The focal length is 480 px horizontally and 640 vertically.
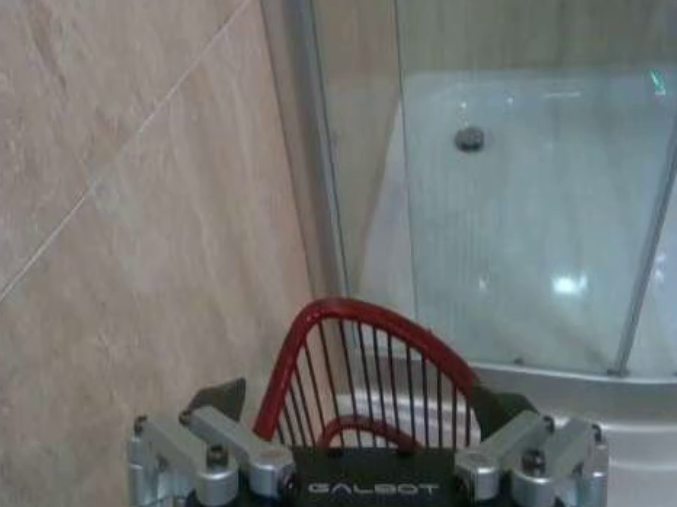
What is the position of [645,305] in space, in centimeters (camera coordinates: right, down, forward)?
(35.4, 4.5, 54.9)

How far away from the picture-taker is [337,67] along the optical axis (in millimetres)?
487

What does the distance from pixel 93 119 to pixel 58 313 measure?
7.8 centimetres

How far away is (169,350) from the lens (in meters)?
0.327

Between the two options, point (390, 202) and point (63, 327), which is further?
point (390, 202)

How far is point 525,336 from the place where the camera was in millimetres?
605

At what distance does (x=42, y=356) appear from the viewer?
0.231 metres

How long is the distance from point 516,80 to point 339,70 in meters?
0.175

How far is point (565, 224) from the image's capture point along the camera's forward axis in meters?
0.523

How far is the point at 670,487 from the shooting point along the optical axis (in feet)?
2.143

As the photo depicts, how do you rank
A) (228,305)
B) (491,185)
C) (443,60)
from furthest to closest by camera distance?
1. (491,185)
2. (443,60)
3. (228,305)

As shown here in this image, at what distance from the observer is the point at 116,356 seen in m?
0.278

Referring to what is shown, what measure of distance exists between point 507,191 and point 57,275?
45.1 centimetres

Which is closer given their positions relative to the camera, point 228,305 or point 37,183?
point 37,183

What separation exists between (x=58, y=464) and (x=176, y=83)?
0.187m

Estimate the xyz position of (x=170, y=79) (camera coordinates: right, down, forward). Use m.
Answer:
(-0.111, -0.087, 0.313)

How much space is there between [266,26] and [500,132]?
0.250 meters

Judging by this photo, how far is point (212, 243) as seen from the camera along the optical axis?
37.3cm

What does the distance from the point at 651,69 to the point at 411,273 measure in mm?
295

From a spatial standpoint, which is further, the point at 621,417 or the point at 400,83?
the point at 621,417

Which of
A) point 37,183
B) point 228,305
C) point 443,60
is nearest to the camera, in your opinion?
point 37,183

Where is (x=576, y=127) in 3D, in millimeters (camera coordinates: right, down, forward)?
(236, -94, 470)

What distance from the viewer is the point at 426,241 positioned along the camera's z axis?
581 millimetres
